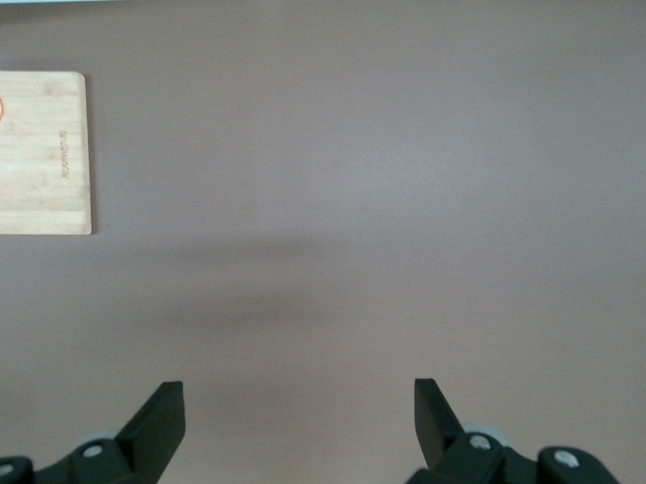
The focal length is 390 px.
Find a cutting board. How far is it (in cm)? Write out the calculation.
Location: (43, 115)
Endpoints: (45, 72), (45, 233)
Size in pixels = 233 − 72 = 161 px
True size ≈ 24.1 cm
Distance = focal length × true size ÷ size in pixels = 390 × 24.1 ÷ 161 = 58.4 cm
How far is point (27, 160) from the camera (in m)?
0.586
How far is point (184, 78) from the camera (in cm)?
58.0
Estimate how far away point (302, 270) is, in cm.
60.2
